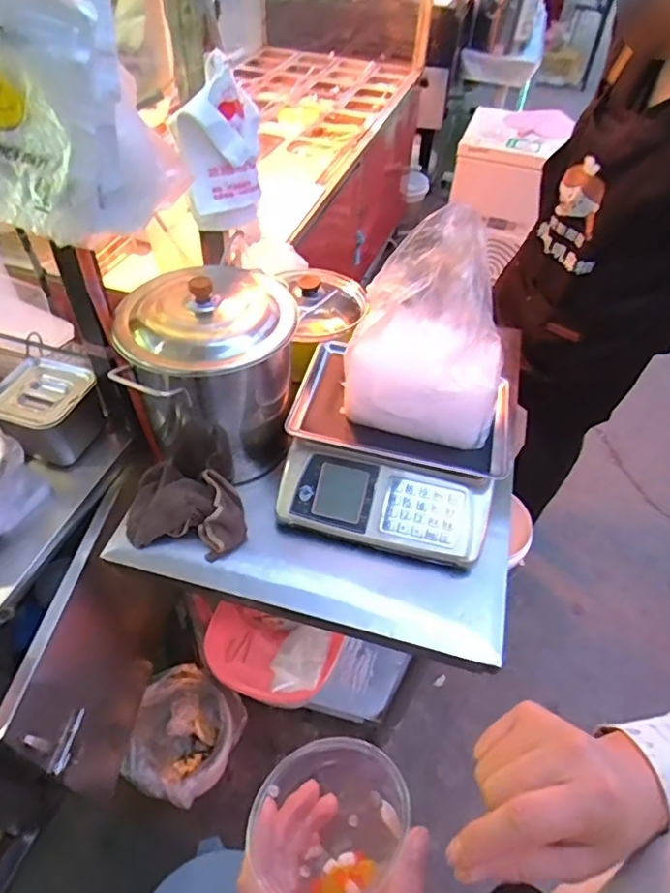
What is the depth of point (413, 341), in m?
0.729
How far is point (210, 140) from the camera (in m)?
0.894
